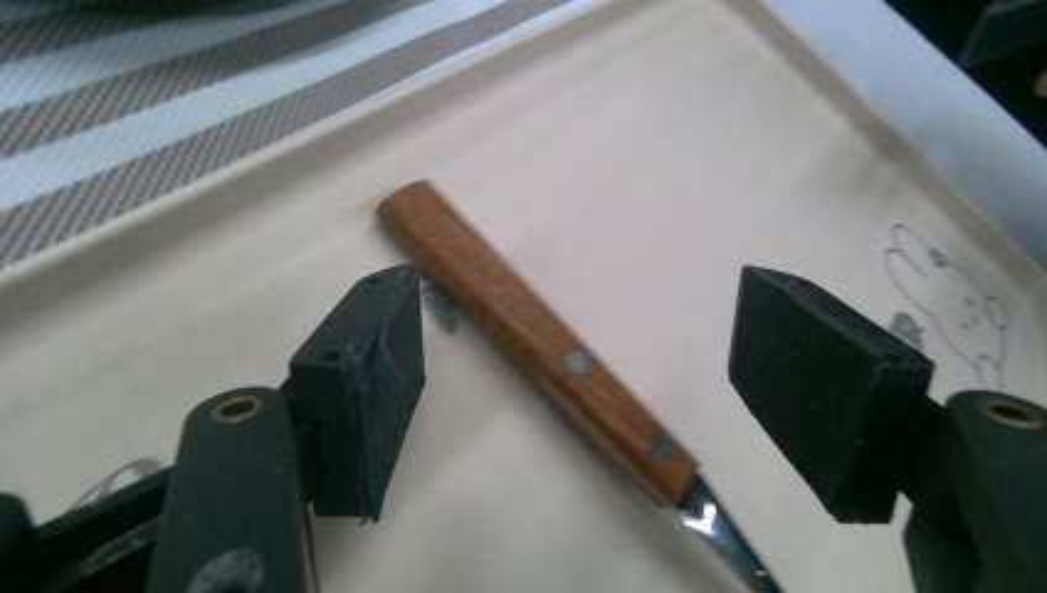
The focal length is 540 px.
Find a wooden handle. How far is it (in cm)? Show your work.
Position in the image: (453, 253)
Endpoints: (396, 195), (685, 493)
Size in the image = √((685 - 396)² + (493 - 195)²) = 415 px
Real size ≈ 9.9 cm
Distance = focal length × real size / size in the image = 540 × 9.9 / 415 = 12.9 cm
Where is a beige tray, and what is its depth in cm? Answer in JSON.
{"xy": [655, 151], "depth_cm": 20.1}
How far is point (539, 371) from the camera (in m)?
0.126
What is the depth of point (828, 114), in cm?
27.5
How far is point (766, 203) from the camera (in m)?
0.216
